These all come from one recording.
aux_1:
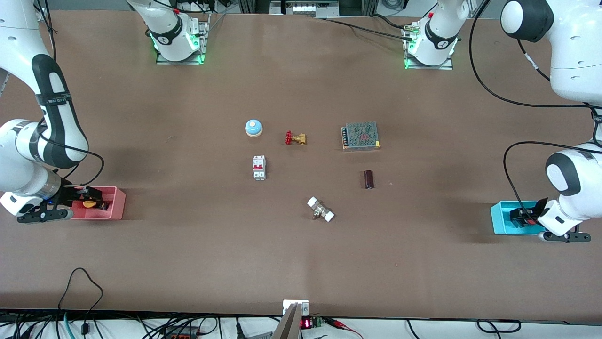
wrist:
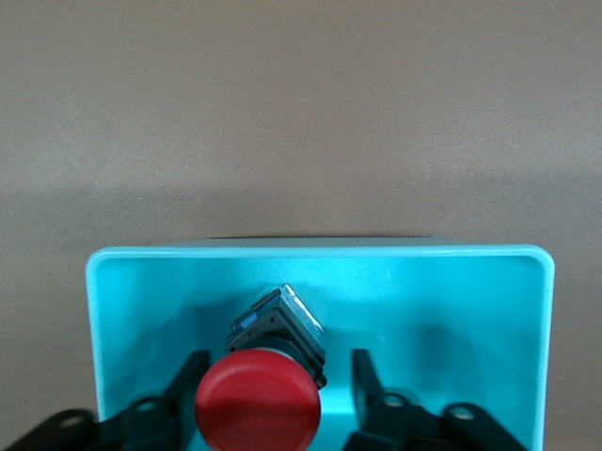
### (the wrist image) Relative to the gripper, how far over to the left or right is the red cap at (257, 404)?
It's 0.3 cm left.

